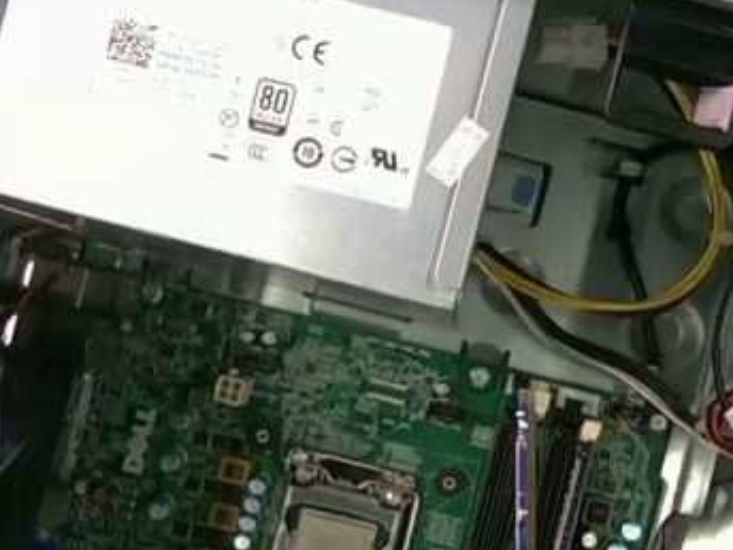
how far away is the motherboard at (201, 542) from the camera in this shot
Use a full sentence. From the lens, the motherboard at (201, 542) is about 0.332 metres away.
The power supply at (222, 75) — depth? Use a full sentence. The depth of the power supply at (222, 75) is 0.200 metres.
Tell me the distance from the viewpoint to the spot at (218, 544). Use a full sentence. The distance between the lens and the spot at (218, 544) is 0.330 metres.
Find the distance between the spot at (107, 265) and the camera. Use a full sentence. The estimated depth of the spot at (107, 265) from the camera is 0.343 metres.
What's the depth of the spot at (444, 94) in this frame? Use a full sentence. Judging by eye, the spot at (444, 94) is 0.194 metres from the camera.
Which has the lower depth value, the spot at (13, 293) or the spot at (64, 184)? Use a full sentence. Comparing the spot at (13, 293) with the spot at (64, 184), the nearer to the camera is the spot at (64, 184).
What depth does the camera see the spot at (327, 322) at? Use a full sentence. The camera depth at the spot at (327, 322) is 0.337 metres.
